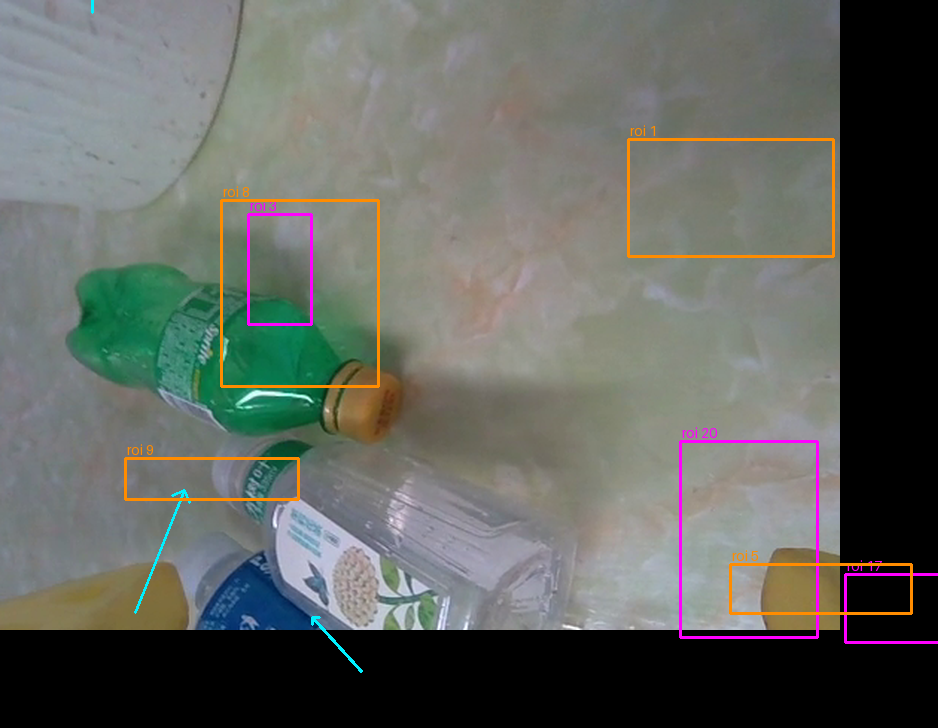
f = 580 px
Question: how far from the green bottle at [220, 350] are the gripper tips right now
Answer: about 17.3 centimetres

